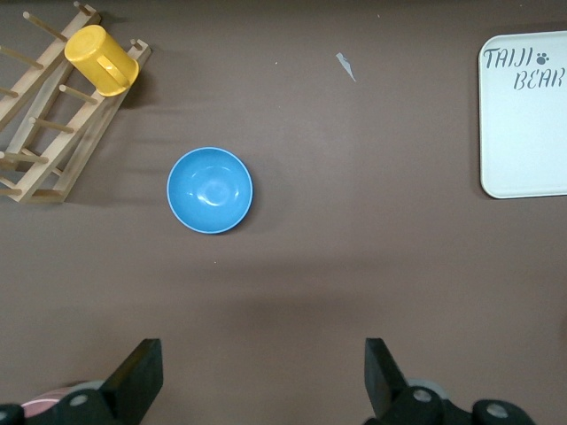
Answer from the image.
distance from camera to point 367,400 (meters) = 0.603
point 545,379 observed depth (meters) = 0.595
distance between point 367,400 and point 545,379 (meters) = 0.312
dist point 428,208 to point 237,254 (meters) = 0.333
